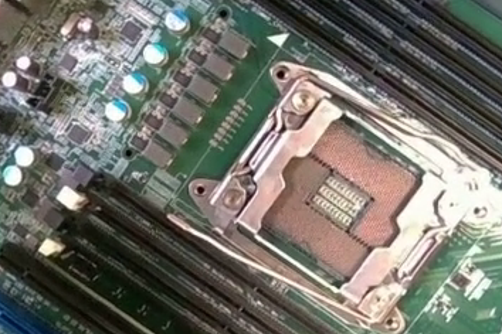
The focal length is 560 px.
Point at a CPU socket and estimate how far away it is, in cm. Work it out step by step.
Position in the image: (345, 194)
Opposite edges: (250, 143), (435, 254)
Size in pixels = √((435 - 250)² + (254 - 143)²) = 216 px
Actual size ≈ 8.3 cm
Depth = focal length × actual size / size in pixels = 560 × 8.3 / 216 = 21.5 cm
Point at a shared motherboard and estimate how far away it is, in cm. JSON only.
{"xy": [254, 130], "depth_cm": 22.0}
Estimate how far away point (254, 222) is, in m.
0.214
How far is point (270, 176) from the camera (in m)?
0.213
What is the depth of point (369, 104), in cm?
21.4
